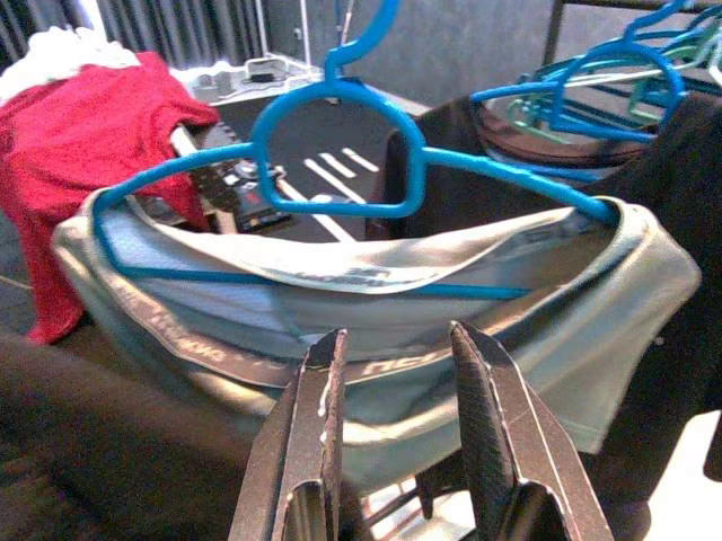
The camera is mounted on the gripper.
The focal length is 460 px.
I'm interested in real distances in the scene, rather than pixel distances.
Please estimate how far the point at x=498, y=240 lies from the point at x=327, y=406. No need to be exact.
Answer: approx. 0.17 m
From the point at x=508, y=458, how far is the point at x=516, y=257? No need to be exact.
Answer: approx. 0.17 m
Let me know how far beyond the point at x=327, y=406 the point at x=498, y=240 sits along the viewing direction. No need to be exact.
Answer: approx. 0.15 m
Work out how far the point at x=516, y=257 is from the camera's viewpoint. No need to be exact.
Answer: approx. 0.23 m
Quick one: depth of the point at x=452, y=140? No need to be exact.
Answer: approx. 0.36 m
